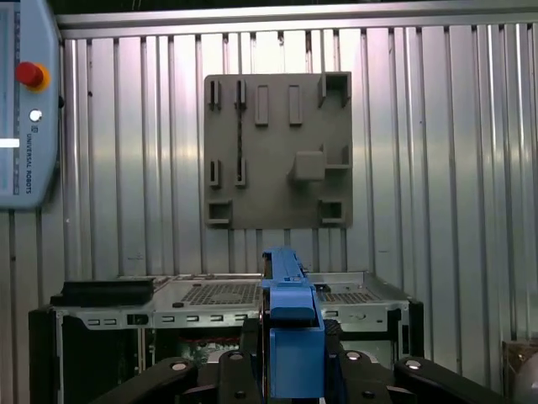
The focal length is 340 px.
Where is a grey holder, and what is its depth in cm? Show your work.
Location: (279, 159)
Edges: (276, 75), (279, 228)
Span in pixels = √((279 − 276)² + (228 − 75)²) = 153 px
Actual span ≈ 21.5 cm
Depth = focal length × actual span / span in pixels = 340 × 21.5 / 153 = 47.8 cm
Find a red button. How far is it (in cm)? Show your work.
Location: (29, 75)
Edges: (24, 84), (34, 64)
Span in pixels = √((34 − 24)² + (84 − 64)²) = 22 px
Actual span ≈ 2.9 cm
Depth = focal length × actual span / span in pixels = 340 × 2.9 / 22 = 44.8 cm
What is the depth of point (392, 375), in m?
0.109
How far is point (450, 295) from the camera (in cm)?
47.1
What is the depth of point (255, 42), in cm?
48.4
